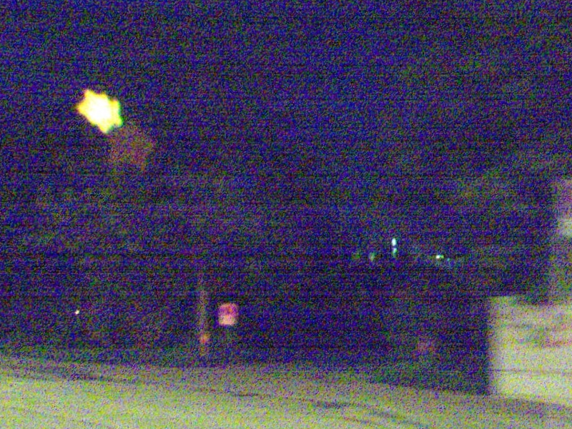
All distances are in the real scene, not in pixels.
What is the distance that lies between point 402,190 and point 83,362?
12.6m

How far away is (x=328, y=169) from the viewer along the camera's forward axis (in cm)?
2028

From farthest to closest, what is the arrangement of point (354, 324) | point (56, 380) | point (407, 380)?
1. point (354, 324)
2. point (56, 380)
3. point (407, 380)

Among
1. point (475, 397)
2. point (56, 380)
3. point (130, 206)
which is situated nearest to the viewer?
point (475, 397)

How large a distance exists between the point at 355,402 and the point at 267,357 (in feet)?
39.0

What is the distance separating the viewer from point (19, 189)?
2653 cm

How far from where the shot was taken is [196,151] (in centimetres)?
2212

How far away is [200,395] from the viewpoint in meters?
13.9

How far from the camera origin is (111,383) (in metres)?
16.9

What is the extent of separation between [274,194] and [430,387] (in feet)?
31.0

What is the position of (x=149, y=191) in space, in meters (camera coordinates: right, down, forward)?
(-3.23, -0.50, 18.35)

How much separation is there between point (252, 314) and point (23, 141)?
451 inches

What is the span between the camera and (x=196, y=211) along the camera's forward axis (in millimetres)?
17827

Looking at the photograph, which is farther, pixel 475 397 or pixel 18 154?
pixel 18 154

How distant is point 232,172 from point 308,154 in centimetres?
236

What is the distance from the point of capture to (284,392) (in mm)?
13814

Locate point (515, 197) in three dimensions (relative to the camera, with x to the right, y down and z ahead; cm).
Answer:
(331, -26, 1004)

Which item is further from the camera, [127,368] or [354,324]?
[354,324]

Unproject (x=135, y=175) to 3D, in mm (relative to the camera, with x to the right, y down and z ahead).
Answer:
(-3572, -880, 18401)

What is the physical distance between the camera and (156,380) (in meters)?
16.9

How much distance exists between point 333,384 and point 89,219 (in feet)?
33.4

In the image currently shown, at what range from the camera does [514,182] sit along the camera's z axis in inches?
393
